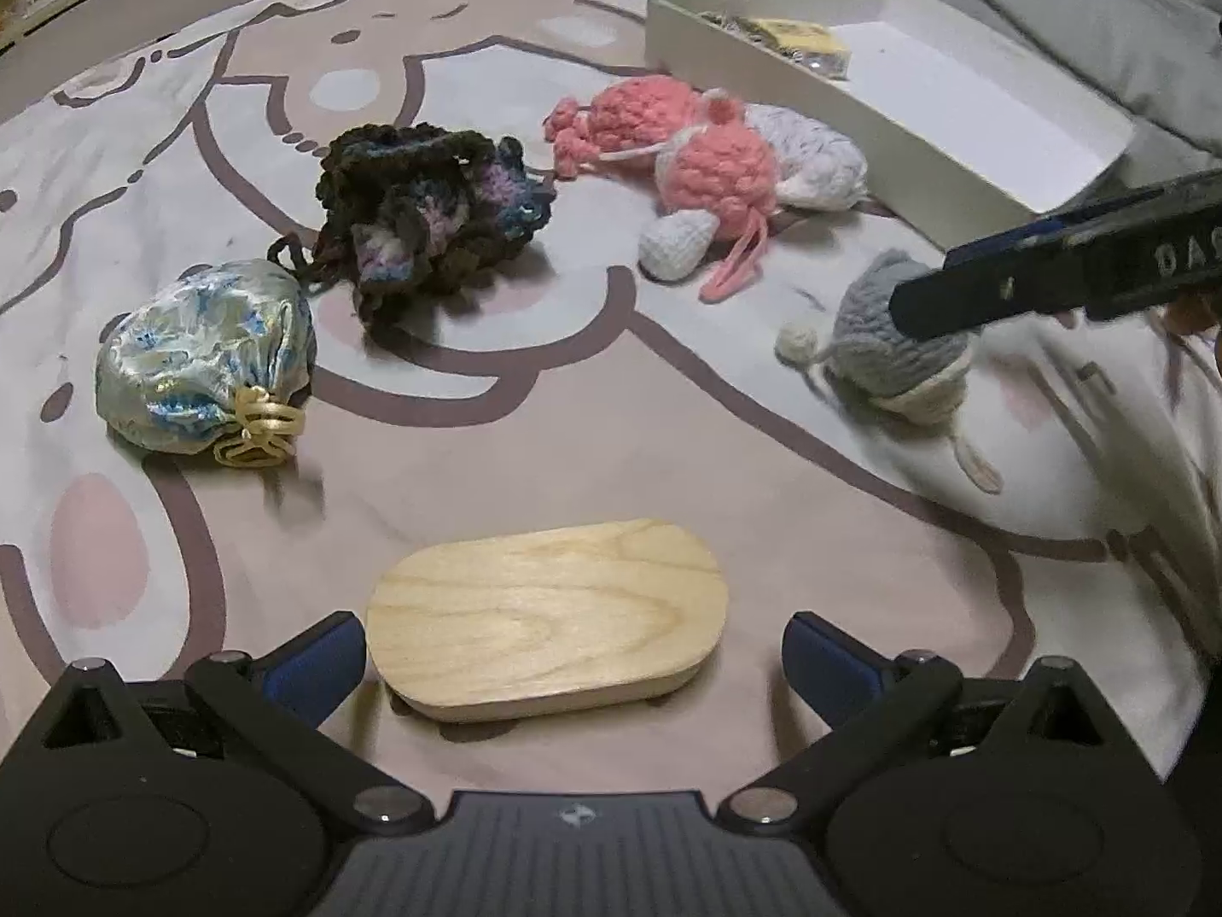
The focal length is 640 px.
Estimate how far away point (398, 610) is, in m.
0.149
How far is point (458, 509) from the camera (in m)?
0.184
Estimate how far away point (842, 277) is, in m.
0.253
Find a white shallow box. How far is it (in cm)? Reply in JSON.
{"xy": [977, 137], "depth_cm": 33.5}
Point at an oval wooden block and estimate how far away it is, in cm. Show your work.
Pixel: (593, 615)
Endpoints: (536, 533), (559, 710)
Apparent size = sqrt((559 - 536)**2 + (710 - 533)**2) = 178 px
Actual size ~ 4.4 cm
Depth = focal length * actual size / apparent size = 640 * 4.4 / 178 = 15.8 cm
